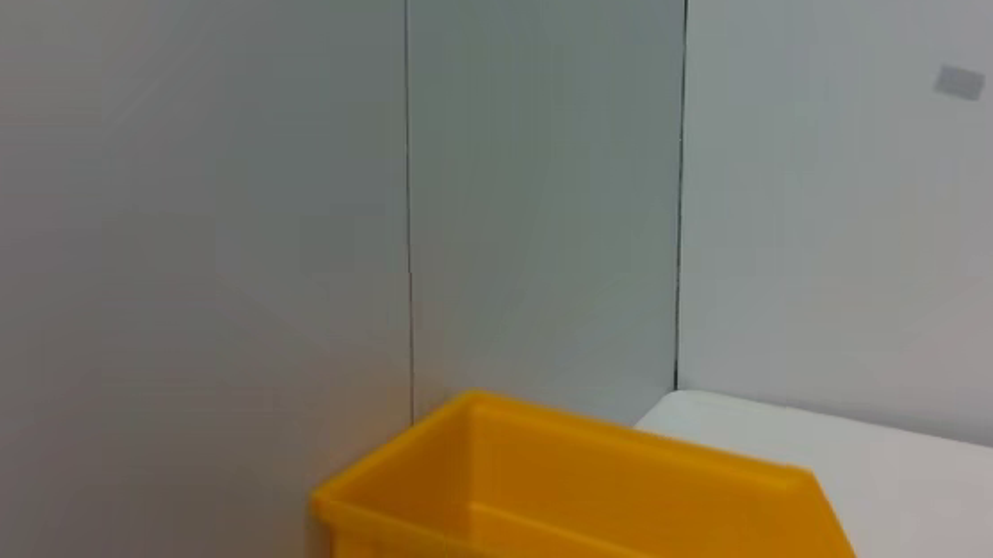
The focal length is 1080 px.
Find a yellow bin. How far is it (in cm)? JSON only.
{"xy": [498, 476], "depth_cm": 57.5}
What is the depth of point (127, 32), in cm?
36.8
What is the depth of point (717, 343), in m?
0.895
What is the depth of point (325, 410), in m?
0.488
